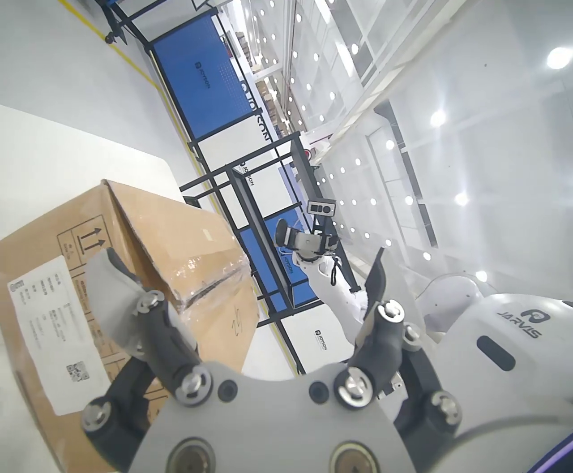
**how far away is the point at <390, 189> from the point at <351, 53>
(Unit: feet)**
9.5

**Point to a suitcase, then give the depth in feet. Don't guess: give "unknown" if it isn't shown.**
unknown

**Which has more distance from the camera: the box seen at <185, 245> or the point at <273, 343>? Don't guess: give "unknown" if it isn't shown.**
point at <273, 343>

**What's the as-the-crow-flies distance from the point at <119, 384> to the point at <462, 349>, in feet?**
1.6

